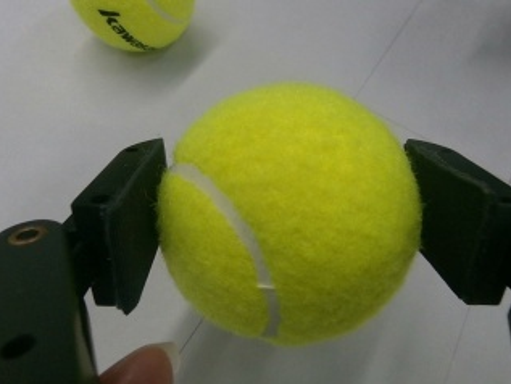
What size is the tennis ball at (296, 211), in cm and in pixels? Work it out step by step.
Actual size ~ 6.7 cm
Edge pixels: (165, 255), (412, 173)
Apparent size = sqrt((412 - 165)**2 + (255 - 173)**2) = 260 px
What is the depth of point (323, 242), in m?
0.076
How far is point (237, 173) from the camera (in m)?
0.078
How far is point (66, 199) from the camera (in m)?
0.158
